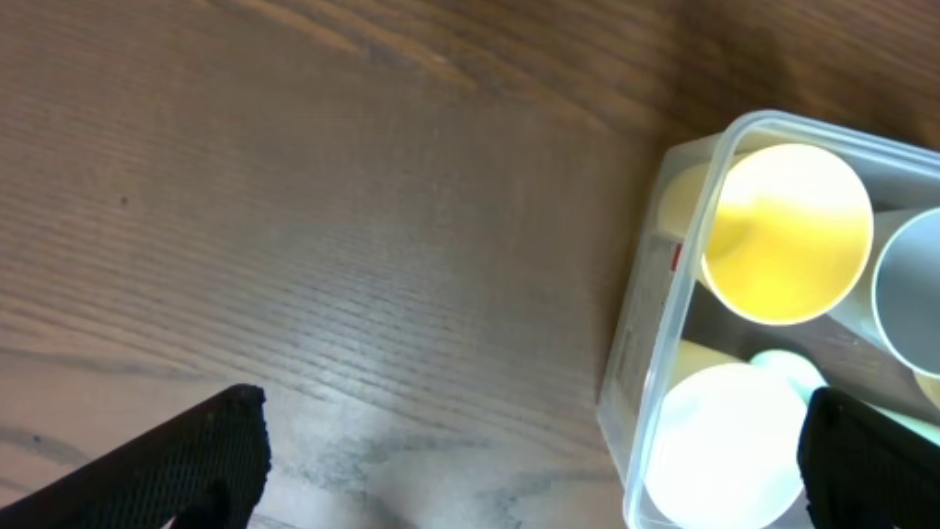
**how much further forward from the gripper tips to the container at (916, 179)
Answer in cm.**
16.9 centimetres forward.

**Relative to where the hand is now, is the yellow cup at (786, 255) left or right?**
The yellow cup at (786, 255)? right.

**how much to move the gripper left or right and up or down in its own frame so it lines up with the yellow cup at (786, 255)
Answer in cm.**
It's 12.5 centimetres right and 7.5 centimetres down in the gripper's frame.

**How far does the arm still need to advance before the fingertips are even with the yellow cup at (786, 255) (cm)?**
About 17.8 centimetres.

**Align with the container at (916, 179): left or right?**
Right, that's it.

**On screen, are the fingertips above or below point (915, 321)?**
In the image, the fingertips are below point (915, 321).

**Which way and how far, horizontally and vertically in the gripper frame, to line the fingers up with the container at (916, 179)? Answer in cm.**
To line the gripper up with the container at (916, 179) in its own frame, it should move 17.1 centimetres right and 3.1 centimetres down.

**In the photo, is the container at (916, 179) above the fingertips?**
Yes.

